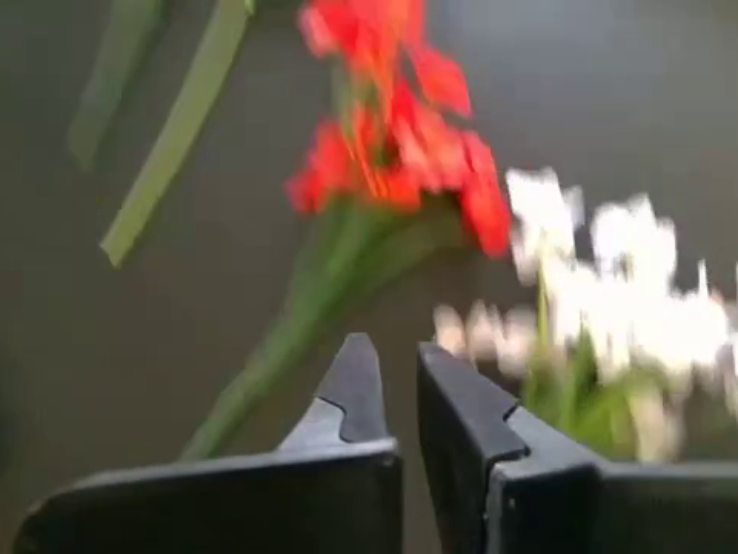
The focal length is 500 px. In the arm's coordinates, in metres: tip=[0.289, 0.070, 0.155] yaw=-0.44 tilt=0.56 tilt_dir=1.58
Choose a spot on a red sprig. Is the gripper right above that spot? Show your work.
Red sprig: at (391, 131)
Where the gripper would land: (478, 352)
Error right in the image ≈ -0.039 m
Error up in the image ≈ 0.113 m
Image right, in the arm's axes = (cos(yaw), sin(yaw)) = (cos(-0.44), sin(-0.44)) = (0.905, -0.426)
Image up, in the arm's axes = (-sin(yaw), cos(yaw)) = (0.426, 0.905)
Move = error right × image right + error up × image up = -0.039 × (0.905, -0.426) + 0.113 × (0.426, 0.905) = (0.013, 0.119) m
Target = tip + move = (0.289, 0.070) + (0.013, 0.119) = (0.302, 0.189) m
Length of the move = √(0.013² + 0.119²) = 0.120 m
Lined up (within 0.02 m)? 0.120 ≥ 0.02, so no
